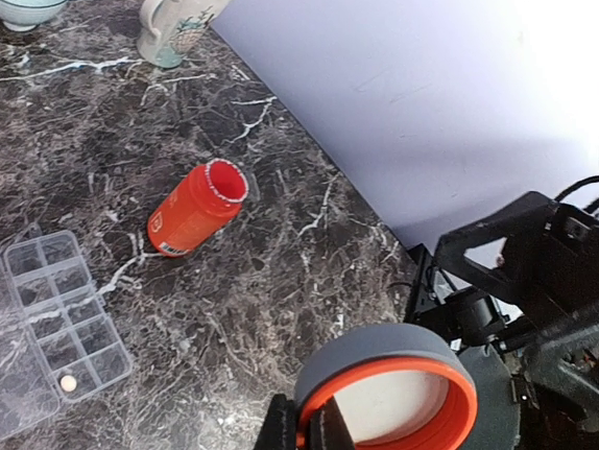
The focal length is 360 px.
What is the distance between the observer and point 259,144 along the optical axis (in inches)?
19.96

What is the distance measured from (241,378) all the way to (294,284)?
0.140m

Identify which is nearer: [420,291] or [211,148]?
[211,148]

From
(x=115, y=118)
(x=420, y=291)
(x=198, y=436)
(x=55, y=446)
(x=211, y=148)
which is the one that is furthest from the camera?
(x=420, y=291)

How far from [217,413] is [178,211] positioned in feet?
0.598

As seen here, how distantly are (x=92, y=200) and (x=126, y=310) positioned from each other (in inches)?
4.26

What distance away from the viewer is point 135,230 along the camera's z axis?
1.042 feet

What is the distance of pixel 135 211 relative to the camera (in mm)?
326

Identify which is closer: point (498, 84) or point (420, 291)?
point (498, 84)

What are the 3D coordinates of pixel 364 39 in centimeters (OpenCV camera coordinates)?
(11.4, -32.2, 56.0)

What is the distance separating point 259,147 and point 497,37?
0.429m

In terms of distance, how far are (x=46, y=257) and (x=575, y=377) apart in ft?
1.137

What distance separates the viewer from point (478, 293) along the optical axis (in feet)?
1.512

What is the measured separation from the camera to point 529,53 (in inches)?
17.94

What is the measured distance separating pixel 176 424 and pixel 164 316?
96 millimetres

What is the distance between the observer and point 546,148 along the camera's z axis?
1.706ft

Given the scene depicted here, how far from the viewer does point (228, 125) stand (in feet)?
1.574

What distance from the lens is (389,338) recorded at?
0.279ft

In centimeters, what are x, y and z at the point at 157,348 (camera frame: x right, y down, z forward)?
(-12.2, 10.6, 28.0)

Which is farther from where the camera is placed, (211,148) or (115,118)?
(211,148)

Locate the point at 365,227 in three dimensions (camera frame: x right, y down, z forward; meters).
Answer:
(0.112, 0.004, 0.598)

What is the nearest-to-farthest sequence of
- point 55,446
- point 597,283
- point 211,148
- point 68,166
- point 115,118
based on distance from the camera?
point 597,283 < point 55,446 < point 68,166 < point 115,118 < point 211,148

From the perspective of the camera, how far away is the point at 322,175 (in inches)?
22.88
